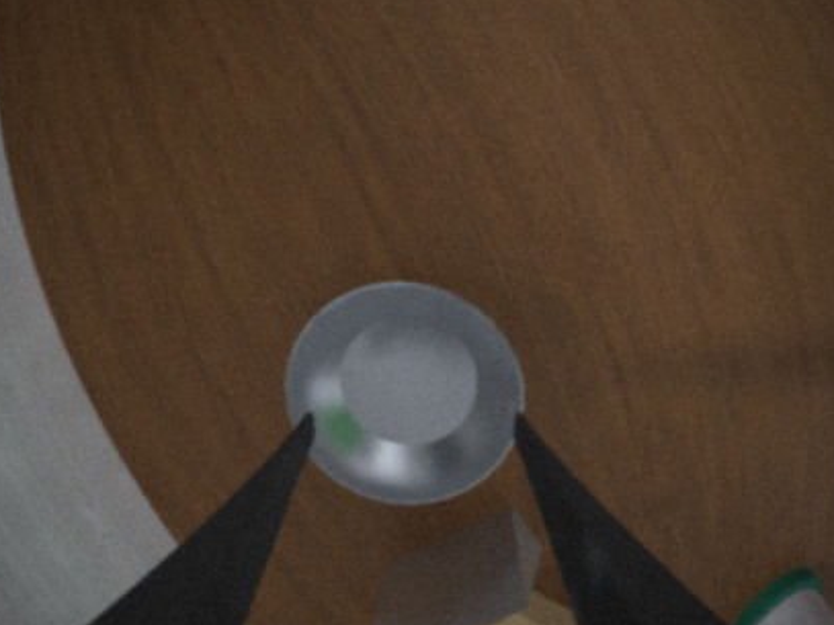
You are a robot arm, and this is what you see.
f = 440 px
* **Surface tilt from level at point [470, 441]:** 48°
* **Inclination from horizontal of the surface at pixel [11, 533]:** 90°
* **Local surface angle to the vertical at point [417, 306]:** 43°
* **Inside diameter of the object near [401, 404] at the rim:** 105mm
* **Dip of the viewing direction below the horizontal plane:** 78°
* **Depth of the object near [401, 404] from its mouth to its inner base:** 26mm
